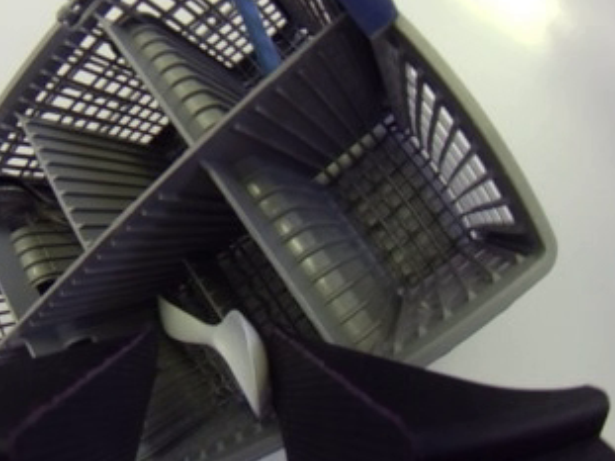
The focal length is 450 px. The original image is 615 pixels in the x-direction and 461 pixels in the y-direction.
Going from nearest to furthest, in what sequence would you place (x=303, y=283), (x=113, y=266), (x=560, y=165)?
(x=303, y=283)
(x=113, y=266)
(x=560, y=165)

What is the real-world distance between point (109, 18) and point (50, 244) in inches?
3.82

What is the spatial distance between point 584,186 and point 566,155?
0.057 feet

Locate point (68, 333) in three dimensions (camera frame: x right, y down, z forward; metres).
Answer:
(-0.093, 0.042, 0.156)

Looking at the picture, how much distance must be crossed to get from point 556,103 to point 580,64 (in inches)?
1.07

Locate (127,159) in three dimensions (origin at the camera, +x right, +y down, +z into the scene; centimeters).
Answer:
(-7.9, -3.2, 18.6)

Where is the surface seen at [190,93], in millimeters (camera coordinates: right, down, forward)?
(-37, -44, 136)

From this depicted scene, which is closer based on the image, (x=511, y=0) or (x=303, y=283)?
(x=303, y=283)

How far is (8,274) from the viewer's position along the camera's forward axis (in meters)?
0.149

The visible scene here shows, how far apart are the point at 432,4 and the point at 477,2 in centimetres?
2.5

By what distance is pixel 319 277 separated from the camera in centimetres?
12.7

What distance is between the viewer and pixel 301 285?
123mm

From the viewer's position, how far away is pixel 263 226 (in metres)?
0.127

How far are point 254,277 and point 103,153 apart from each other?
0.092 m

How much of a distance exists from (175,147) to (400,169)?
11.0 cm

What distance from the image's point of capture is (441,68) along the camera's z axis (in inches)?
3.81

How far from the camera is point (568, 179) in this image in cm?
19.1

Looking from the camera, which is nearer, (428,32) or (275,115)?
(275,115)

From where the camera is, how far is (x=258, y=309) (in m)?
0.216

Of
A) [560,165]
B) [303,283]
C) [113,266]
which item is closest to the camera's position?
[303,283]

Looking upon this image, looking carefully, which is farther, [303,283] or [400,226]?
[400,226]

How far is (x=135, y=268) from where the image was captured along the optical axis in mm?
159

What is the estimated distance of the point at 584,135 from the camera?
18.8cm
